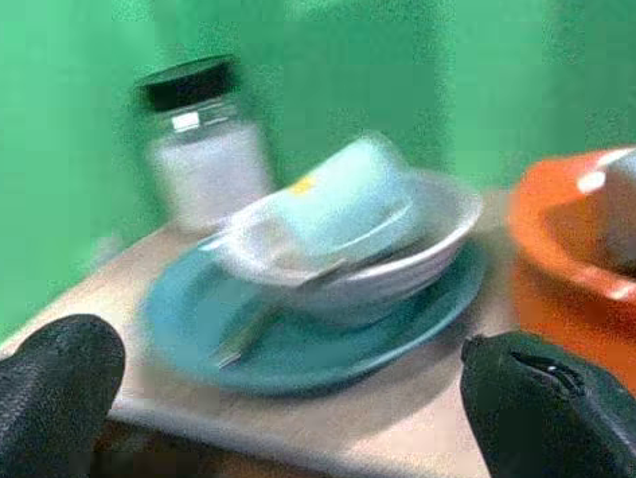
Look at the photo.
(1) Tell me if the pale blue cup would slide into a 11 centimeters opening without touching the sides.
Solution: yes
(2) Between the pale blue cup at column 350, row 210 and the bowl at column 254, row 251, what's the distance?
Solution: 6.5 centimeters
